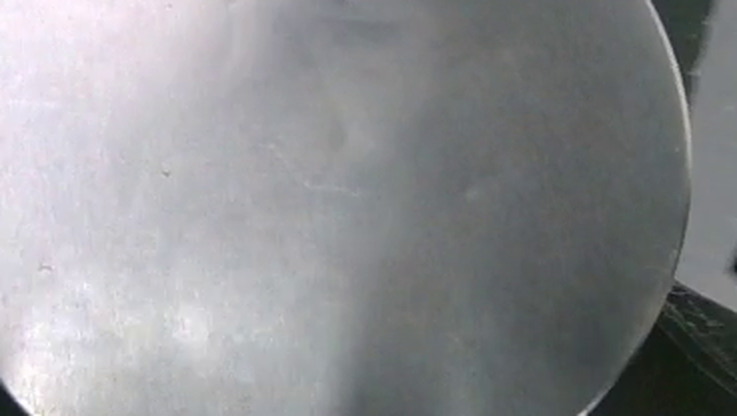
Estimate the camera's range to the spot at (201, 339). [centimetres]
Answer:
8.3 cm
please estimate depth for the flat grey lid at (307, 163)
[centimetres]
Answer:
8.9 cm
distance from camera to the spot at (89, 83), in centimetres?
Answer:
9.2 cm
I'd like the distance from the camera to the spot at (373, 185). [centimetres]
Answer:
8.8 cm
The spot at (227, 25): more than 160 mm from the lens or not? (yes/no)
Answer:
no
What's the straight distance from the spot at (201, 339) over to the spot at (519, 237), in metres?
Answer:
0.033 m
